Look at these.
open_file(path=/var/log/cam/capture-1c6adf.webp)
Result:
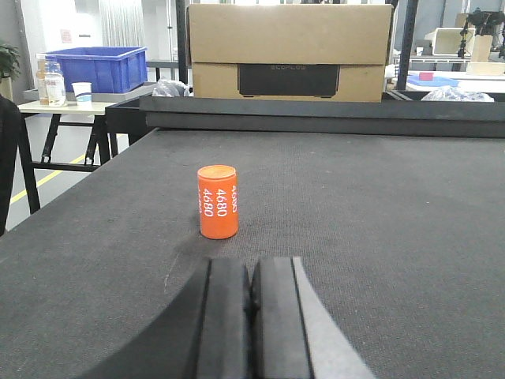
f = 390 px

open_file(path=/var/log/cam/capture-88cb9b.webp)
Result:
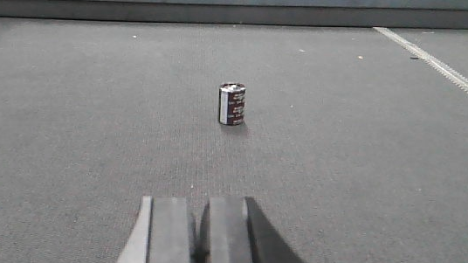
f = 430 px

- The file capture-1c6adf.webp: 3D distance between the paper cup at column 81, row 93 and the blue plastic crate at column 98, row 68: 0.15m
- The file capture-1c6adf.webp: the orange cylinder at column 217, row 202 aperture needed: 0.04m
